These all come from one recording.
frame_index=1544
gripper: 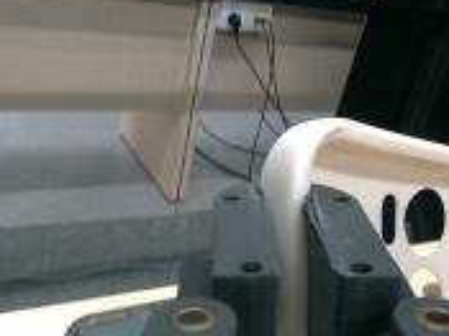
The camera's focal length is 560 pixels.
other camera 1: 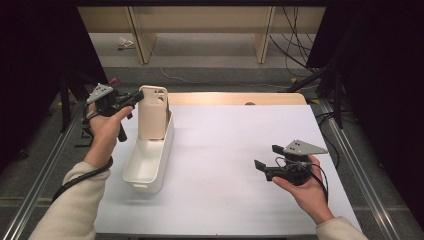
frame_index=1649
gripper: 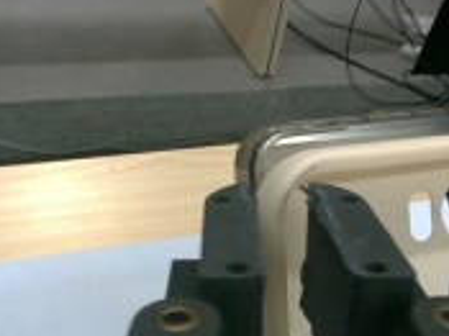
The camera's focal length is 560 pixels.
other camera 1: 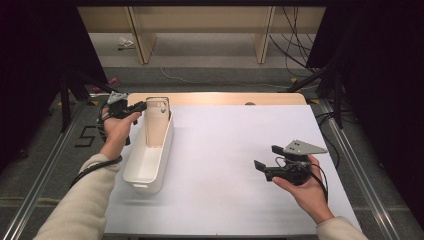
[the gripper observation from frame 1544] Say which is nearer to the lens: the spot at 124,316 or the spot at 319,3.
The spot at 124,316.

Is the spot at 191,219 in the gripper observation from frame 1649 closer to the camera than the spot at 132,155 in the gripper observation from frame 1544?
Yep.

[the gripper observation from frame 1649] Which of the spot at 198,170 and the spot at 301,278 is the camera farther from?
The spot at 198,170.

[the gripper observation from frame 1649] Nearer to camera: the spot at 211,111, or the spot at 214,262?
The spot at 214,262.

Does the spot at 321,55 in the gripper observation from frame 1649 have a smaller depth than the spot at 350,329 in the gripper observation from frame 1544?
Nope.

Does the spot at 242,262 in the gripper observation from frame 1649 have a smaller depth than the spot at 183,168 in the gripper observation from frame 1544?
Yep.

